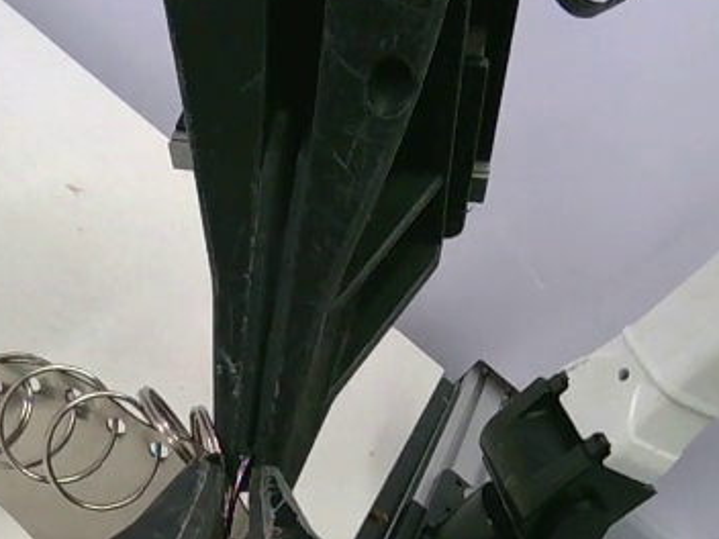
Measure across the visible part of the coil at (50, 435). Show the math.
Actual span ~ 2.4 cm
Endpoints: (49, 485), (52, 362)
Span in the image = sqrt((52 - 49)**2 + (485 - 362)**2) = 123 px
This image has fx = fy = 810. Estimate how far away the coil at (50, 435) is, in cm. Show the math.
Depth = focal length * actual span / span in the image = 810 * 2.4 / 123 = 15.8 cm
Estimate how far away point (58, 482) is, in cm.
15.6
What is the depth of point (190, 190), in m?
0.71
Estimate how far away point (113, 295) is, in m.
0.54
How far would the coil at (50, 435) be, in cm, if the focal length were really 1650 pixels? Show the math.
Depth = focal length * actual span / span in the image = 1650 * 2.4 / 123 = 32.2 cm
